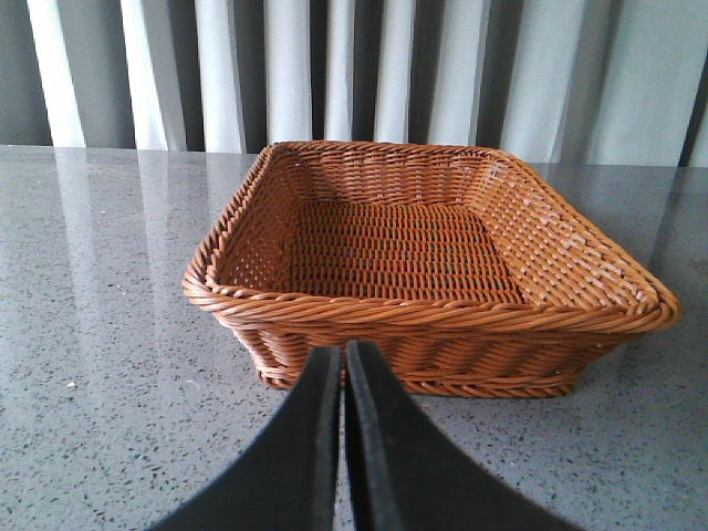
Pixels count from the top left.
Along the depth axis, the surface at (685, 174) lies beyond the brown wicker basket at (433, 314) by forty-nine centimetres.
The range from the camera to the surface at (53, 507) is twenty-three centimetres.
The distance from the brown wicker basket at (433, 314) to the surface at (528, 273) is seventeen centimetres.
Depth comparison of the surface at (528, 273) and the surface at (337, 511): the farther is the surface at (528, 273).
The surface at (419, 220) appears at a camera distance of fifty-two centimetres.
